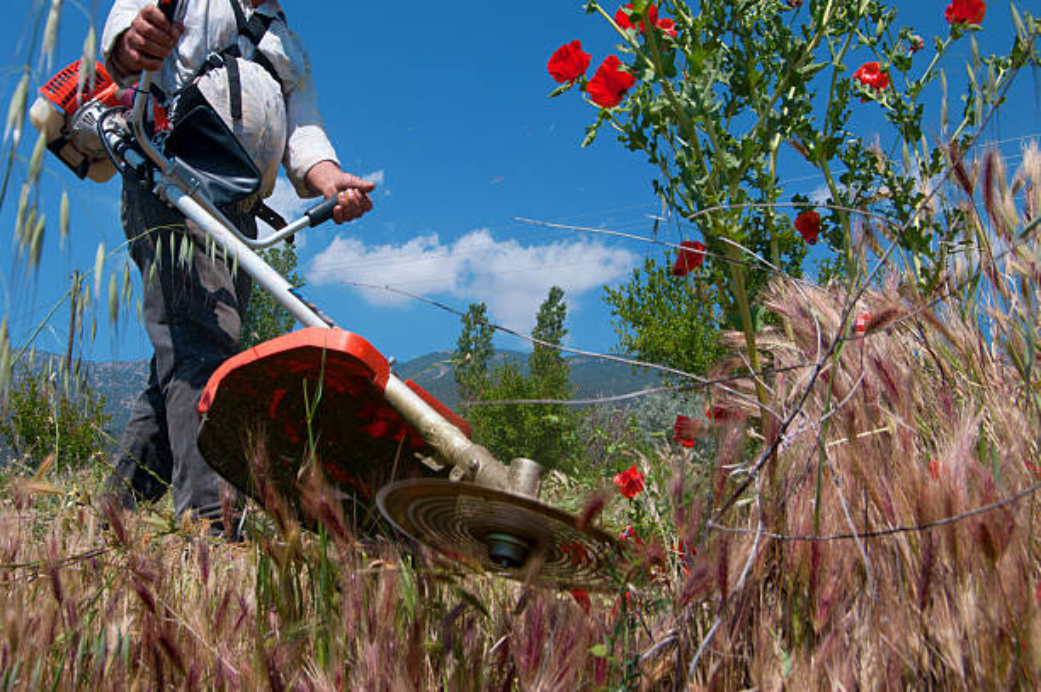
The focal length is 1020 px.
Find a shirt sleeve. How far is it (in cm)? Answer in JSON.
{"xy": [305, 131], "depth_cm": 261.4}
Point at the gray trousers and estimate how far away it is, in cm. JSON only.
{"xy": [181, 354], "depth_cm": 235.0}
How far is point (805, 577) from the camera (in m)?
1.30
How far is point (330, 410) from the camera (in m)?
1.70
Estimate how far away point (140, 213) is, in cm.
238.6
